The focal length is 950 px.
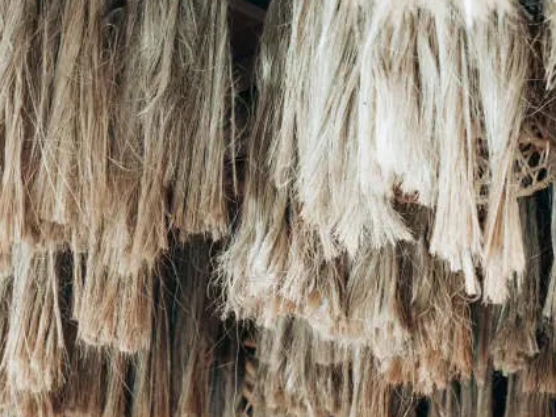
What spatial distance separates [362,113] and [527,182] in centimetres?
81

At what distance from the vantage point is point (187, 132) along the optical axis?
1.88 metres

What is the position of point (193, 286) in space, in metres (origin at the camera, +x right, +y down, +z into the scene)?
(-0.23, 0.21, 2.55)

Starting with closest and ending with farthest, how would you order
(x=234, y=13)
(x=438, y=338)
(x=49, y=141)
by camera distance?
(x=49, y=141) < (x=438, y=338) < (x=234, y=13)

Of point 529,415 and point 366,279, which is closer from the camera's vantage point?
point 366,279

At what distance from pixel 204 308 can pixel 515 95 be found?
49.3 inches

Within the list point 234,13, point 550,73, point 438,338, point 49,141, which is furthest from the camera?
point 234,13

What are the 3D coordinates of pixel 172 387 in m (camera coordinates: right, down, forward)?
(-0.29, 0.49, 2.58)

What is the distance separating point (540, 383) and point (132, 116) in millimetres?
1296

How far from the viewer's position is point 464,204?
1.49 m

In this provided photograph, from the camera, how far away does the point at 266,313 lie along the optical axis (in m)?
1.83

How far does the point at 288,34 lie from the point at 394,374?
777 mm

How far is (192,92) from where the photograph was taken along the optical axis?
1.90 meters

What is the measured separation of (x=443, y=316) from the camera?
2.01m

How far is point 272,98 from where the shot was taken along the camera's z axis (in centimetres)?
194

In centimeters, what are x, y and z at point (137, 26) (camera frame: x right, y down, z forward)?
(-28, -36, 192)

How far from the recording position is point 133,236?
178cm

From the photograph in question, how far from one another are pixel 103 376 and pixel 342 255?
3.01ft

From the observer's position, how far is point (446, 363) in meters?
2.11

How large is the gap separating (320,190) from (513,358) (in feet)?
3.17

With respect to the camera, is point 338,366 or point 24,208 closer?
point 24,208

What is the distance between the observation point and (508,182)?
156 cm

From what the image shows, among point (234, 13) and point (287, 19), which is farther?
point (234, 13)
